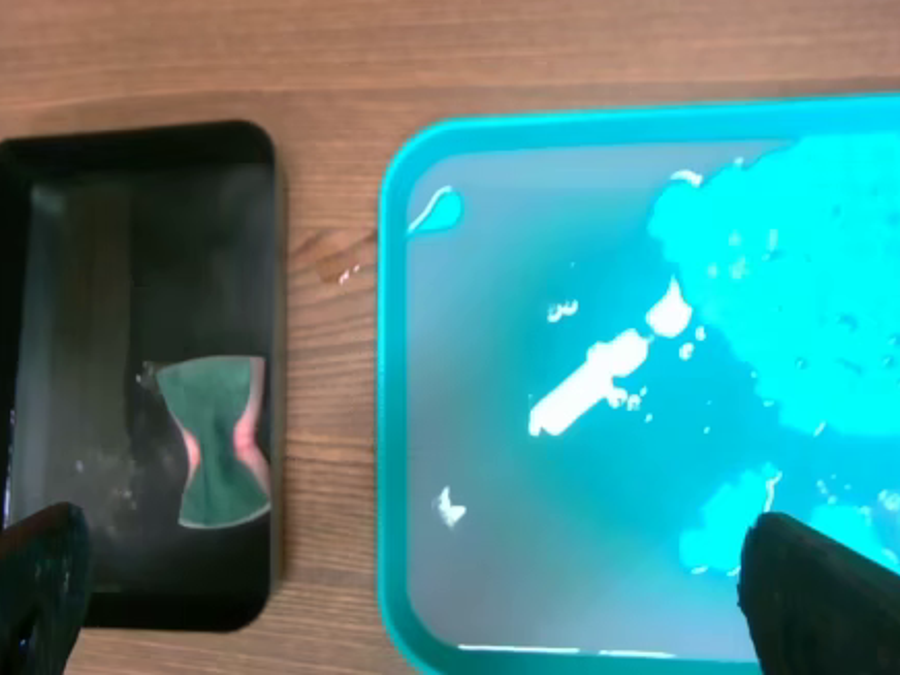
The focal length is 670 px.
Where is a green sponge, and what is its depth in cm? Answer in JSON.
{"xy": [213, 444], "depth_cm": 35.6}
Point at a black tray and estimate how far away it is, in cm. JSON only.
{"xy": [25, 345], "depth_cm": 41.0}
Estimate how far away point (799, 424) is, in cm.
34.6
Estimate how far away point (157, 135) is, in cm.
37.8
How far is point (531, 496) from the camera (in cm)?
35.9
